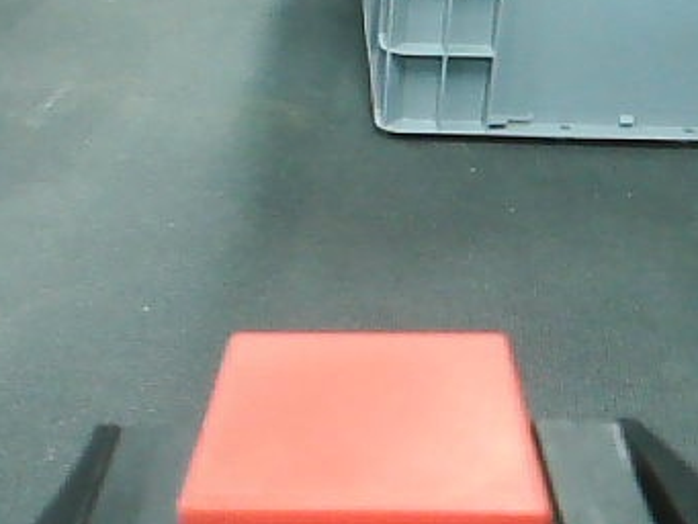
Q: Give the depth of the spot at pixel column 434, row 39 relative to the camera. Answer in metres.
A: 0.753 m or so.
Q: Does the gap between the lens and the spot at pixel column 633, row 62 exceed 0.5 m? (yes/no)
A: yes
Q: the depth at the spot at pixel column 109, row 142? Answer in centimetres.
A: Looks like 76.6 cm.
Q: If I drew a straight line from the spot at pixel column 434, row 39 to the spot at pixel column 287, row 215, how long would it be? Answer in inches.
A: roughly 7.4 in
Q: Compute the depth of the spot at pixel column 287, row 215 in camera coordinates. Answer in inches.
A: Its depth is about 26.8 in.
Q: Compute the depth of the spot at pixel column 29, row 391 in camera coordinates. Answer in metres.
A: Estimated at 0.510 m.
